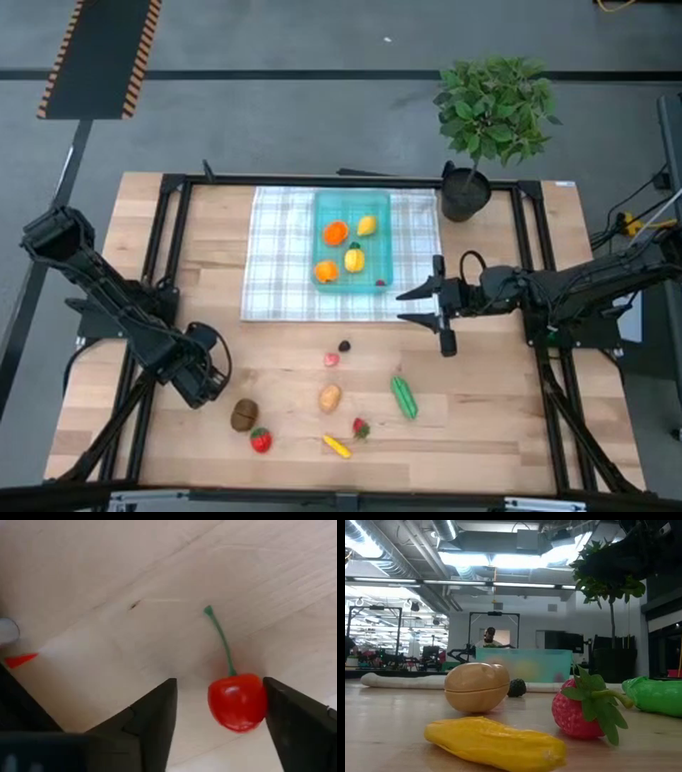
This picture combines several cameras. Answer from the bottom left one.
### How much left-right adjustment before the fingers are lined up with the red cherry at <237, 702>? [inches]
Around 0.3 inches to the right.

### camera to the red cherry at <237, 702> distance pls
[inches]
Roughly 3.8 inches from the viewpoint.

